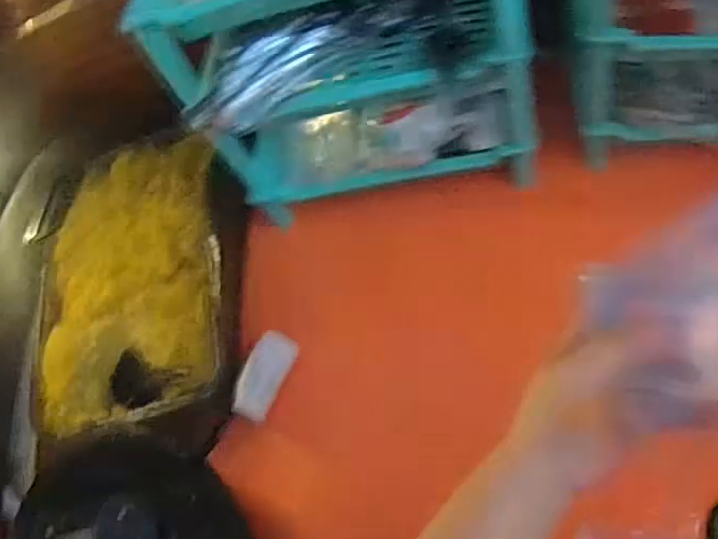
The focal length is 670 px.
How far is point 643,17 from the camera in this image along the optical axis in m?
0.573

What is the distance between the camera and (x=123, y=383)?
69.8 centimetres

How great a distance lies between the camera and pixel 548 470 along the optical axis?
0.324 metres

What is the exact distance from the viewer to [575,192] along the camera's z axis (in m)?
0.649

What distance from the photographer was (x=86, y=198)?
0.858 m

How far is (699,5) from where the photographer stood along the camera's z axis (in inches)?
21.68

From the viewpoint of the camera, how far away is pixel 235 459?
0.608 m

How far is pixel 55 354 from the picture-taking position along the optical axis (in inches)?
28.98

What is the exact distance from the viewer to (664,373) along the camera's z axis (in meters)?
0.319

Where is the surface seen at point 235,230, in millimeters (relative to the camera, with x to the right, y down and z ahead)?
(-143, -47, 751)
